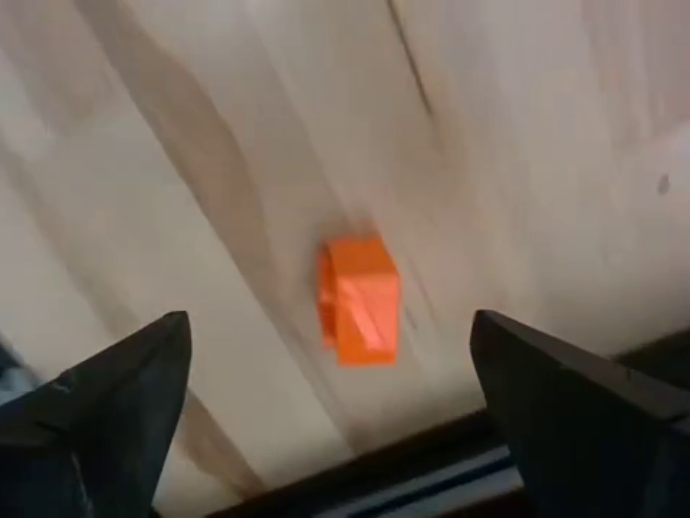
How wide is the lone orange block from the gripper's point of view, in inches?
1.0 in
What would a ruler say the lone orange block is, lengthwise, in inches?
1.8 in
What's the distance from my viewpoint to the lone orange block, in inches?
5.7 in
